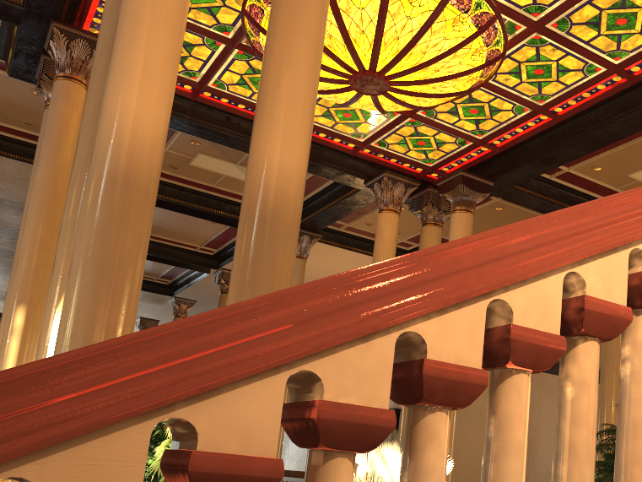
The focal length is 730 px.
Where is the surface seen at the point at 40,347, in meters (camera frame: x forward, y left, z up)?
(4.44, 1.62, -0.63)

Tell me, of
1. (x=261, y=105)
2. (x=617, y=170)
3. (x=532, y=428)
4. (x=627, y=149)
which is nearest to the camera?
(x=261, y=105)

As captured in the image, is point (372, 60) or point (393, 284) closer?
point (393, 284)

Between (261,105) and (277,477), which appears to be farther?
(261,105)

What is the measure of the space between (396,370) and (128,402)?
34cm

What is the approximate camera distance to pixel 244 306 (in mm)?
821

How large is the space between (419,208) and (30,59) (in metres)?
5.76

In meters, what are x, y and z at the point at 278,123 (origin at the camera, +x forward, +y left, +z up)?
(4.41, 0.24, 0.66)

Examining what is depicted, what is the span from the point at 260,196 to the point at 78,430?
364 centimetres

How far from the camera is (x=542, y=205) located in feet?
39.1

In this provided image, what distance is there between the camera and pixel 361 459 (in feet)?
33.3

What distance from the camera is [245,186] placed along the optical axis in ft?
14.5

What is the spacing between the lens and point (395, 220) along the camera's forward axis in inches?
452

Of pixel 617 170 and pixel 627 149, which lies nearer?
pixel 627 149

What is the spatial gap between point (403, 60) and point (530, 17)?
1402mm

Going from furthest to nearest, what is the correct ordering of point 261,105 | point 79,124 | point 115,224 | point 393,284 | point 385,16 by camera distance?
point 79,124 → point 385,16 → point 261,105 → point 115,224 → point 393,284

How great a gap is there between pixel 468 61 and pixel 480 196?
326 centimetres

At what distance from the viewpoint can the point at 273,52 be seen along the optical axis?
458cm

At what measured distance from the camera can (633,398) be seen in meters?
1.05

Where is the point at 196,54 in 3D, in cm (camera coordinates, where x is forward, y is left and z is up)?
(966, 152, 224)

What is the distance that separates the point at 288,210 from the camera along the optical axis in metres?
4.29

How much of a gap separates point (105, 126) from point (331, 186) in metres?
9.08

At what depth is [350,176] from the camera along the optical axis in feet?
38.8
